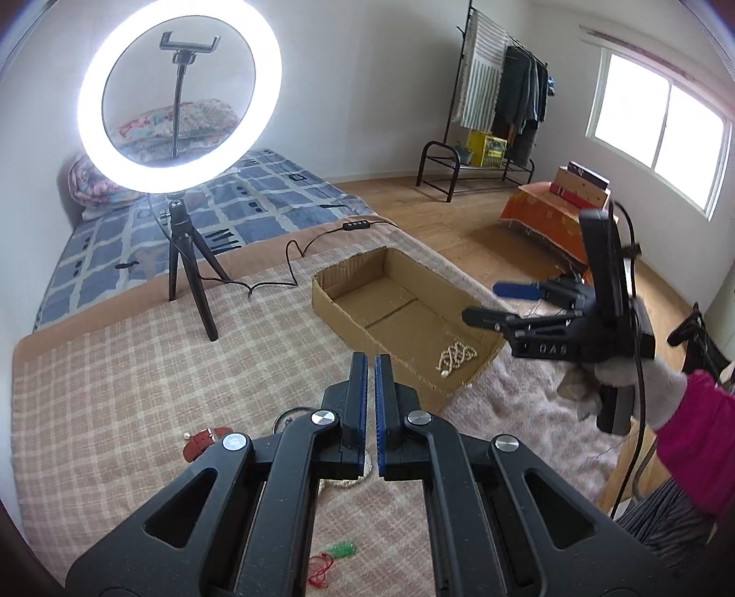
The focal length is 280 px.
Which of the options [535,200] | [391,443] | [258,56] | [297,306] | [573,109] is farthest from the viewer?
[573,109]

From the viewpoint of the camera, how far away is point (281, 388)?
0.332 m

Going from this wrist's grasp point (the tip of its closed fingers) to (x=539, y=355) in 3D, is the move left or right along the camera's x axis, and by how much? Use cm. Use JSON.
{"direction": "right", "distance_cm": 12.7}

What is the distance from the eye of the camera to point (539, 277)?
1.272 m

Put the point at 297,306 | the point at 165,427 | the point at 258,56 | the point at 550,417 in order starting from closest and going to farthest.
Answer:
1. the point at 258,56
2. the point at 165,427
3. the point at 550,417
4. the point at 297,306

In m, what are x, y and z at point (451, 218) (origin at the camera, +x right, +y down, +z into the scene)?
(0.507, -0.434, 1.649)

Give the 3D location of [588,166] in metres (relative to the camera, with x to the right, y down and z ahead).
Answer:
(2.431, -1.354, 2.208)

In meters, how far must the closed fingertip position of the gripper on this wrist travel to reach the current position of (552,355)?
0.143

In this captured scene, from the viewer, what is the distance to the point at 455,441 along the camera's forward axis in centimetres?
6.9

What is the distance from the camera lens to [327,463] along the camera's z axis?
66mm

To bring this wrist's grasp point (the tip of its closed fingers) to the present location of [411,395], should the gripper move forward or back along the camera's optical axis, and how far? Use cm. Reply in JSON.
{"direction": "back", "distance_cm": 3.6}

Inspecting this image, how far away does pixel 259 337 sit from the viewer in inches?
15.33

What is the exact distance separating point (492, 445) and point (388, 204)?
5.631ft

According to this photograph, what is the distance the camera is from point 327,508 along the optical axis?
224 mm

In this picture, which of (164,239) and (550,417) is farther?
(164,239)

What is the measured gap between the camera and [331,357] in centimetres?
38.1

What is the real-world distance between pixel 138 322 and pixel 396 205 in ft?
5.078

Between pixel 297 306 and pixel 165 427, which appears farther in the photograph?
pixel 297 306

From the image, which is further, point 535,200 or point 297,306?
point 535,200

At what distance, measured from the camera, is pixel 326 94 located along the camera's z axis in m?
1.430

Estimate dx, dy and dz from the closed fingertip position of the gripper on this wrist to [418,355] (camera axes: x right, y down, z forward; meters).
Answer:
(0.072, 0.059, 0.263)

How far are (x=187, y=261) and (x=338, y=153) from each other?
1.663m

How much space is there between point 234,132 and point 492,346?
1.538ft

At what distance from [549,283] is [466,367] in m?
0.178

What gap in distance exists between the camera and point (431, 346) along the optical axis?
0.409m

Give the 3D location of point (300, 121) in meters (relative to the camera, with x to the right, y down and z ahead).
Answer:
(-0.410, -1.008, 1.454)

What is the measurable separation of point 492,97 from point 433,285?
6.899 ft
